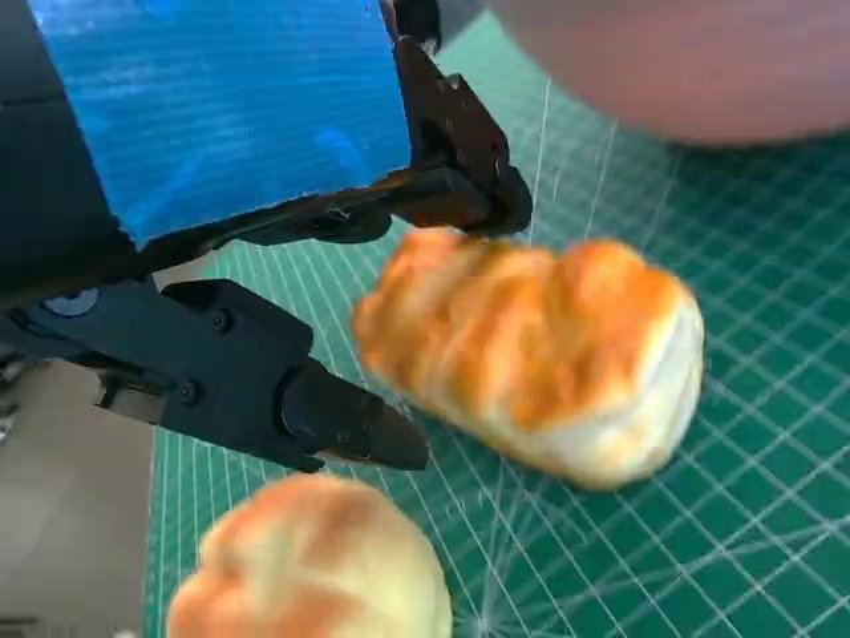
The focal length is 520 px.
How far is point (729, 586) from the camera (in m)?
0.110
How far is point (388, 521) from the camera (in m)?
0.135
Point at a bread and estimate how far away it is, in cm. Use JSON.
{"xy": [316, 558], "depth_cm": 12.4}
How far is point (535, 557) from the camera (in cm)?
13.6
